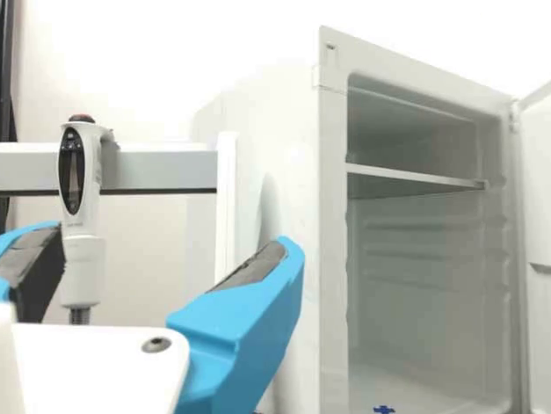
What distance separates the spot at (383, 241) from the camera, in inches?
24.9 in
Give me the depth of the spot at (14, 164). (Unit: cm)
37.4 cm
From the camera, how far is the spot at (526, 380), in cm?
46.5 cm
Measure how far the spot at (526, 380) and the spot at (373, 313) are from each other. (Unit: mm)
233 mm
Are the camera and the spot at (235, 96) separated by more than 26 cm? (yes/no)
Yes
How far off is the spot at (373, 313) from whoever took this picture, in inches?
25.6 in
